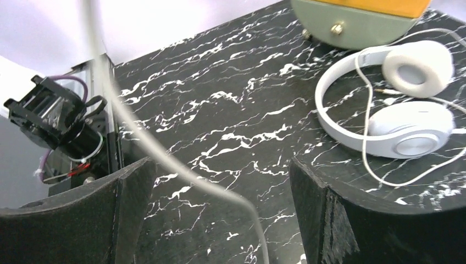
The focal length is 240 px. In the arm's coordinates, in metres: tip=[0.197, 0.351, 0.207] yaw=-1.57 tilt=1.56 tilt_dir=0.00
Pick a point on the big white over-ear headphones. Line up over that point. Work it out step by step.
Big white over-ear headphones: pixel (410, 128)
Spot straight below the gripper: (257, 244)
Offset right in the image: about 0.196 m
Offset up in the image: about 0.097 m
Image right, in the arm's axes = (cos(yaw), sin(yaw)) = (cos(-1.57), sin(-1.57)) = (0.001, -1.000)
Image up, in the arm's axes = (-sin(yaw), cos(yaw)) = (1.000, 0.001)
Move = offset right * image right + offset up * image up = 0.196 * (0.001, -1.000) + 0.097 * (1.000, 0.001) = (0.097, -0.196) m
Goal = tip + move = (0.197, 0.351) + (0.097, -0.196) = (0.294, 0.155) m
Length of the move = sqrt(0.097^2 + (-0.196)^2) = 0.219 m
Lined up before the move (within 0.02 m)? 0.219 >= 0.02, so no
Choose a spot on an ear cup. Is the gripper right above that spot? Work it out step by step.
Ear cup: pixel (418, 68)
Spot straight below the gripper: (257, 244)
Offset right in the image: about 0.258 m
Offset up in the image: about 0.206 m
Image right, in the arm's axes = (cos(yaw), sin(yaw)) = (cos(-1.57), sin(-1.57)) = (0.001, -1.000)
Image up, in the arm's axes = (-sin(yaw), cos(yaw)) = (1.000, 0.001)
Move = offset right * image right + offset up * image up = 0.258 * (0.001, -1.000) + 0.206 * (1.000, 0.001) = (0.206, -0.258) m
Goal = tip + move = (0.197, 0.351) + (0.206, -0.258) = (0.403, 0.093) m
Length of the move = sqrt(0.206^2 + (-0.258)^2) = 0.330 m
Lined up (within 0.02 m)? 0.330 >= 0.02, so no
